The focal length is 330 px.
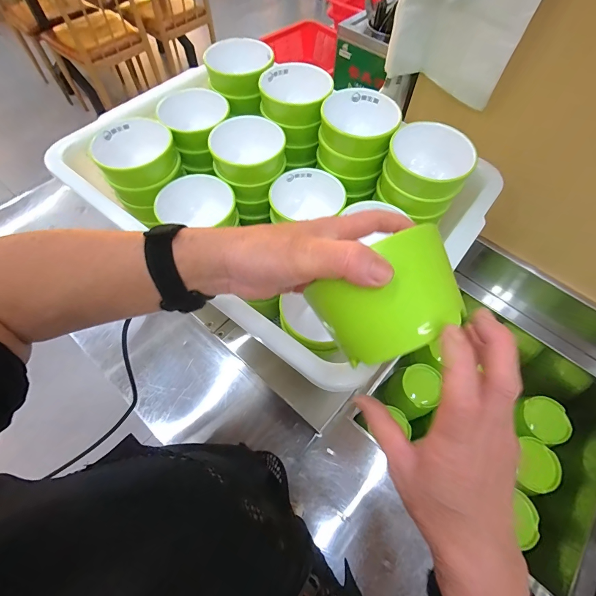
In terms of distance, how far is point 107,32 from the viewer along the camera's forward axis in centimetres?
174.5

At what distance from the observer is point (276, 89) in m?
0.51

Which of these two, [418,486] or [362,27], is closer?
[418,486]

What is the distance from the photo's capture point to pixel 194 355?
596mm

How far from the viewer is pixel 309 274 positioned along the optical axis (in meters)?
0.20

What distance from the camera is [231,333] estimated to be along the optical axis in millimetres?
510

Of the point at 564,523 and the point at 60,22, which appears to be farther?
the point at 60,22

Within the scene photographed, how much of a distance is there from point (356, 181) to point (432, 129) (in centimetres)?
11.8

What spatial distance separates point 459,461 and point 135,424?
0.51 m

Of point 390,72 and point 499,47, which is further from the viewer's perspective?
point 390,72

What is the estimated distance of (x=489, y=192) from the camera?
1.472 ft

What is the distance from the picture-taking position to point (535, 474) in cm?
58.3

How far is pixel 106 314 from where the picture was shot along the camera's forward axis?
0.841 feet

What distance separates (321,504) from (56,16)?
8.805 feet

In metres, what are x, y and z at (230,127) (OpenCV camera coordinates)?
(-0.099, -0.251, 0.479)

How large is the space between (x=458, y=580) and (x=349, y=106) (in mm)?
542

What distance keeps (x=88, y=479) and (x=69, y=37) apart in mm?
2470

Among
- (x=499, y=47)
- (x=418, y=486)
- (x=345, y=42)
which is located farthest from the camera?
(x=345, y=42)

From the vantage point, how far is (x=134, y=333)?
2.005ft

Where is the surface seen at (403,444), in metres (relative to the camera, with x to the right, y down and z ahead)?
(0.075, 0.105, 0.232)

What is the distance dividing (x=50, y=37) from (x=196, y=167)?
2166 mm

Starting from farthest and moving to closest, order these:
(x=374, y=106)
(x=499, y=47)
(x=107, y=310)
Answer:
(x=374, y=106) > (x=499, y=47) > (x=107, y=310)

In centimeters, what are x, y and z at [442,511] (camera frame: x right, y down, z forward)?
(9.3, 13.7, 20.8)
